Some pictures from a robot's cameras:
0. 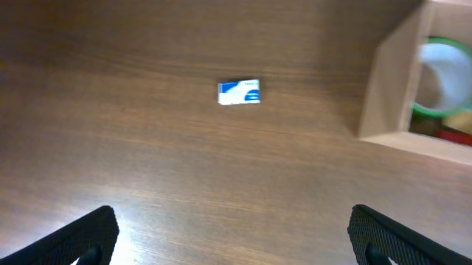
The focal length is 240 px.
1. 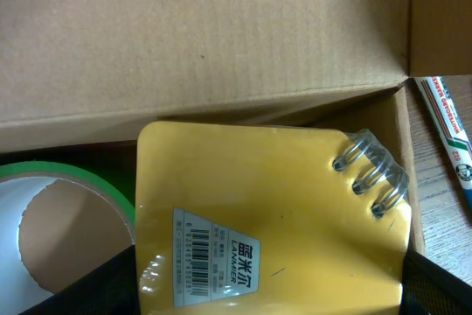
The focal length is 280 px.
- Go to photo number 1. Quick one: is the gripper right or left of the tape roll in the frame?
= right
